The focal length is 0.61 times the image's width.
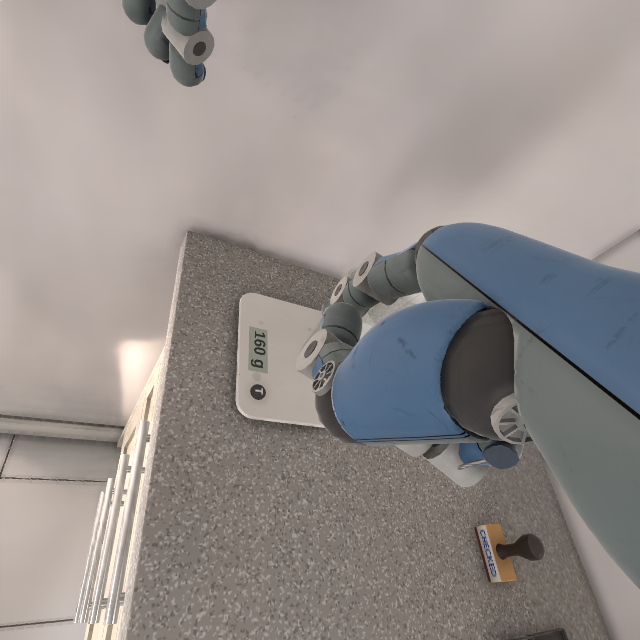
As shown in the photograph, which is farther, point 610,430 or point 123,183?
point 123,183

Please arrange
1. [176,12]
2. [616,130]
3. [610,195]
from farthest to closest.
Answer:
[610,195], [616,130], [176,12]

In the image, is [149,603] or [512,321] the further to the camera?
[149,603]

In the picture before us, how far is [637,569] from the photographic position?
74mm

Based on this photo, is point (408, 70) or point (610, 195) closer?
point (408, 70)

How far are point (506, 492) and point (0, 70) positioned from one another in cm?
78.5

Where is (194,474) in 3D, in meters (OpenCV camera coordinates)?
(-0.120, 0.148, 0.381)

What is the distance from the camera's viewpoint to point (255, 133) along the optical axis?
0.45m

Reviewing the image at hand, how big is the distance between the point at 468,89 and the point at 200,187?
0.33 metres

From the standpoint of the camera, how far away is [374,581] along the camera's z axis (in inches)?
16.37

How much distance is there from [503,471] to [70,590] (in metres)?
1.04

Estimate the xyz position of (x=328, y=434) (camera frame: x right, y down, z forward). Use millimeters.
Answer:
(10, 139, 483)

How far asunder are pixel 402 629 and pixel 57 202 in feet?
2.06

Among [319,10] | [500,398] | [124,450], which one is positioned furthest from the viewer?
[124,450]

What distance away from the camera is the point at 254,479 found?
16.07 inches

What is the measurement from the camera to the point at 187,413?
1.342ft

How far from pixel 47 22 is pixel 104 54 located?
0.05 m

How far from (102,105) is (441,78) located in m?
0.35

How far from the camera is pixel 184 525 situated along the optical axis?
1.164ft

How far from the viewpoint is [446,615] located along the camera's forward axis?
0.44 m

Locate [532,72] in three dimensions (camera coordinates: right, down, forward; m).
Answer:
(0.222, -0.259, 0.417)

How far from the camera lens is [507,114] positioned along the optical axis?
45.3cm

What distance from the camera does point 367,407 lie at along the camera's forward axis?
14.3 cm
